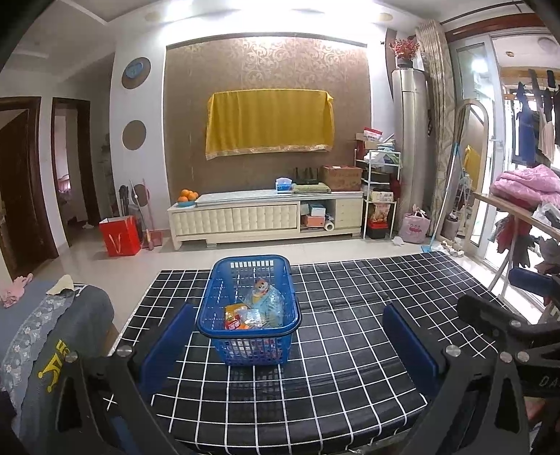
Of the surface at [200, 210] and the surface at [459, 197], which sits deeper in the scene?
The surface at [459, 197], by depth.

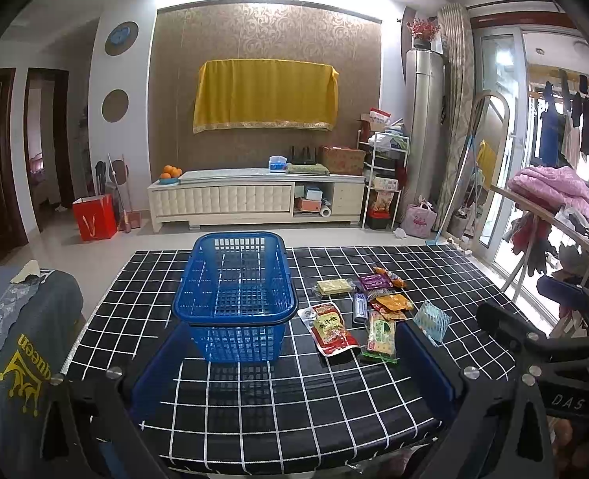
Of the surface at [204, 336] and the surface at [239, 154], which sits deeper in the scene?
The surface at [239, 154], by depth.

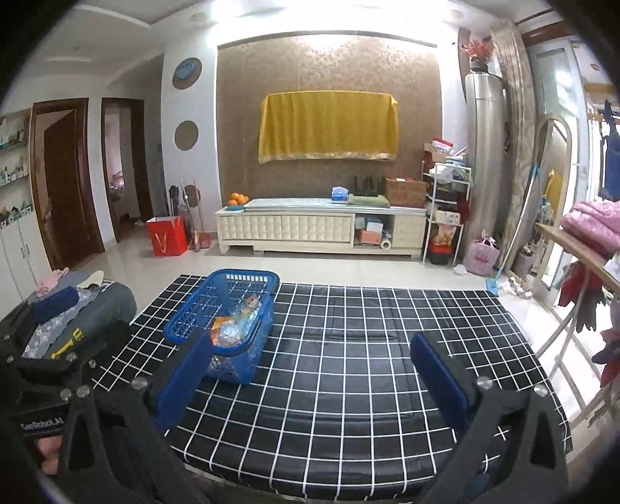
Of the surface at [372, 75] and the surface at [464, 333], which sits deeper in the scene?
The surface at [372, 75], by depth.

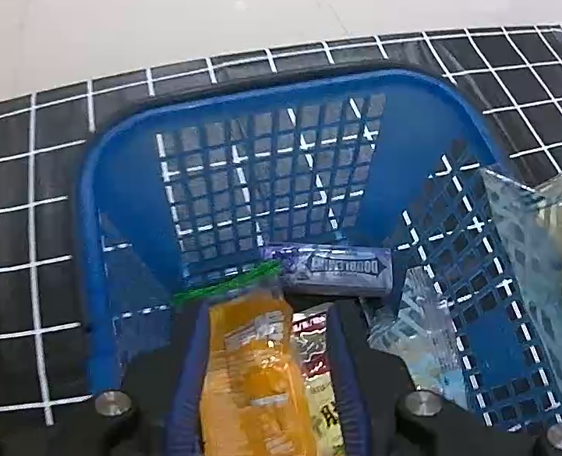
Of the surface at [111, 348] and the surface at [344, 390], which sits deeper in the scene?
The surface at [111, 348], by depth.

